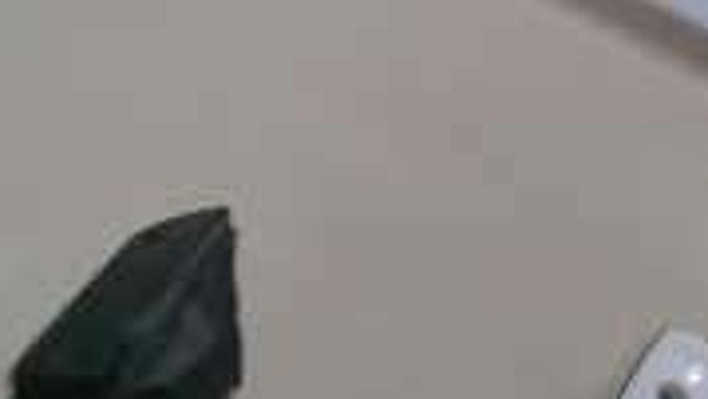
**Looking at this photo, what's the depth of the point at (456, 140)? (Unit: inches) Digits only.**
7.9

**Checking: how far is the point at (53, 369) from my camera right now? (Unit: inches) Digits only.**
2.8

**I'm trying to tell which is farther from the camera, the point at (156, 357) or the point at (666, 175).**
point at (666, 175)

